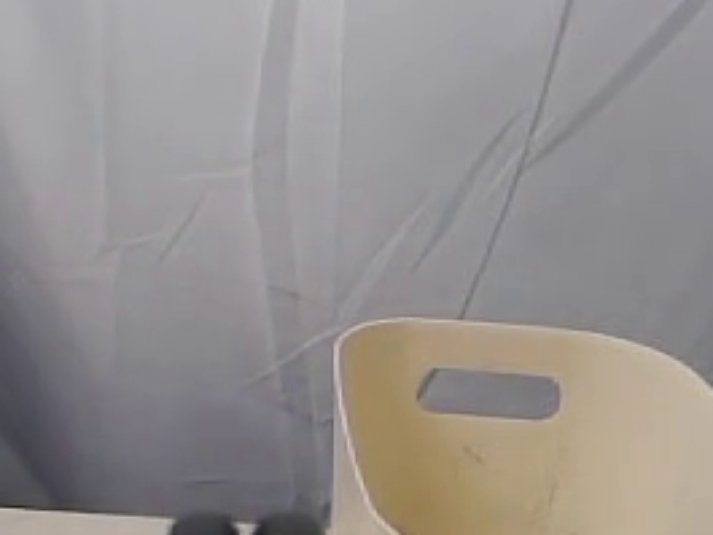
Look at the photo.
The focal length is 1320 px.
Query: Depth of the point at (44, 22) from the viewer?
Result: 81 centimeters
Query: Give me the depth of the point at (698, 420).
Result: 64 centimeters
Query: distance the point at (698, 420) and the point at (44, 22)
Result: 45 centimeters
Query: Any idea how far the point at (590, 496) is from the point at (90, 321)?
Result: 36 centimeters
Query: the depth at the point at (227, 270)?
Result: 86 centimeters
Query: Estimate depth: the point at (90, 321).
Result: 88 centimeters
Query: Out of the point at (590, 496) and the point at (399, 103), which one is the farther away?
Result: the point at (399, 103)
